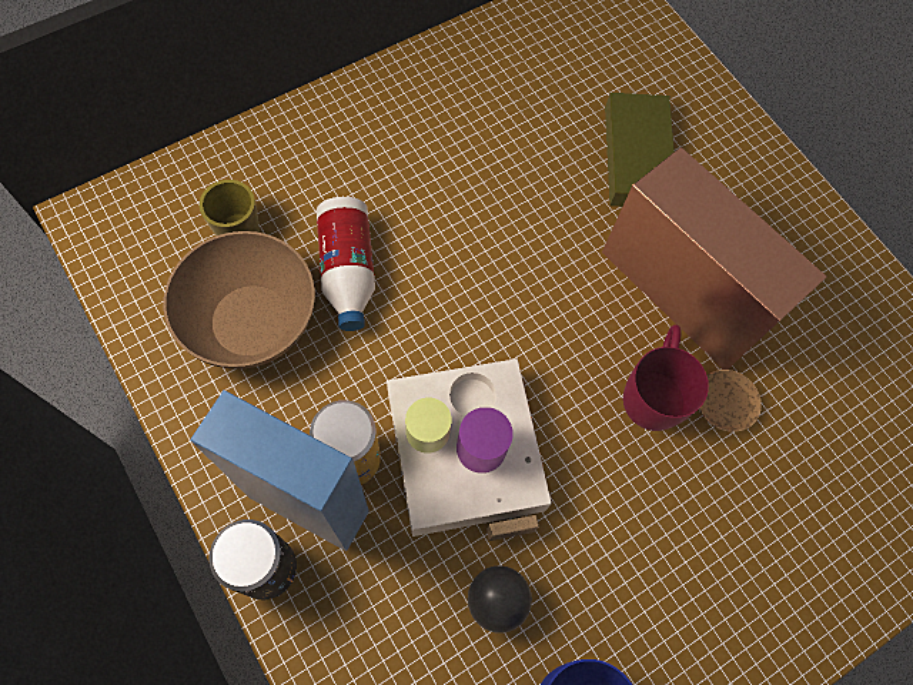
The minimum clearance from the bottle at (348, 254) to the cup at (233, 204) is 71 millimetres.
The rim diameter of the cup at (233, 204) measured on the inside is 56 millimetres.
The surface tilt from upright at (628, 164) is 90°.
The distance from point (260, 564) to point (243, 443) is 155 millimetres.
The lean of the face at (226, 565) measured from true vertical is 90°.
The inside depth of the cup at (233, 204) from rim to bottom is 63 millimetres.
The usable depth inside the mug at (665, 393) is 70 millimetres.
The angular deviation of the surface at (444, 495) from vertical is 90°.
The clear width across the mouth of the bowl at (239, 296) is 162 millimetres.
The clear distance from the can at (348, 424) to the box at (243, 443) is 9 millimetres.
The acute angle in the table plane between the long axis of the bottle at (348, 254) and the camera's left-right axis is 83°.
